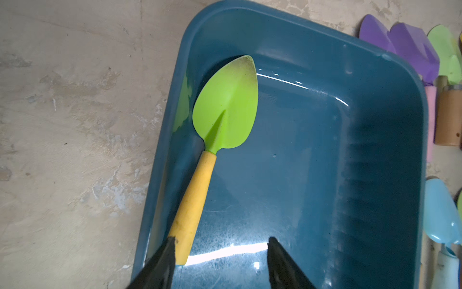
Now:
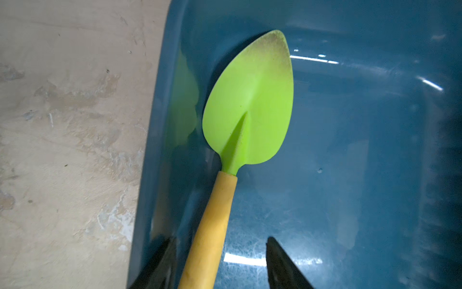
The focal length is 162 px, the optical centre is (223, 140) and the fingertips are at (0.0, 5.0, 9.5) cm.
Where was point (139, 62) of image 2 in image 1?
[137, 64]
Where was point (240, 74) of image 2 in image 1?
[222, 82]
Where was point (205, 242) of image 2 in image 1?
[192, 199]
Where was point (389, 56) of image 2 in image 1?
[320, 82]
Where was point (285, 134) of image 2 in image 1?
[251, 128]
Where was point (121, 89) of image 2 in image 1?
[120, 84]
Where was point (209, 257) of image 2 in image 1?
[194, 210]
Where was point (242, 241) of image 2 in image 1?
[217, 206]
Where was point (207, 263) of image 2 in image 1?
[192, 213]
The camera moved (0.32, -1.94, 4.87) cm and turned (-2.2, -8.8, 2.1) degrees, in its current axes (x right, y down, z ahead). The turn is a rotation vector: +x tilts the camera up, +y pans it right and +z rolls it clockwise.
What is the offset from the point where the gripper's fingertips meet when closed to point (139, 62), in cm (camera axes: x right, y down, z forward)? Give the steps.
In image 1: (137, 64)
Lens distortion: small
With the camera's turn undone = (137, 64) rotated by (2.2, 8.8, -2.1) degrees = (163, 64)
Parallax in x = 163 − 139 = 24 px
Pixels from centre = 163 − 223 = -60 px
Depth = (focal length × move right − pixels from centre × move ahead) ÷ parallax = (162 × 0.32 − (-60) × 4.87) ÷ 24 = (51.84 − (-292.2)) ÷ 24 = 344.04 ÷ 24 = 14.3 cm
Right of the camera ≈ -7.4 cm
Down from the camera ≈ -6.4 cm
From the fingertips = (right, down, depth) − fingertips = (-7.4, -6.4, 14.3) − (0.0, 5.0, 9.5) = (-7.4, -11.4, 4.8) cm
Between the fingers? no
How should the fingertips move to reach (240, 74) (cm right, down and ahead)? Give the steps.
In image 1: (222, 82)
Lens distortion: small
With the camera's turn undone = (222, 82) rotated by (2.2, 8.8, -2.1) degrees = (245, 74)
Parallax in x = 245 − 240 = 5 px, too small to triangulate
Depth ≈ 12.2 cm
Right of the camera ≈ 1.3 cm
Down from the camera ≈ -4.6 cm
From the fingertips = (right, down, depth) − fingertips = (1.3, -4.6, 12.2) − (0.0, 5.0, 9.5) = (1.3, -9.6, 2.7) cm
Between the fingers? no
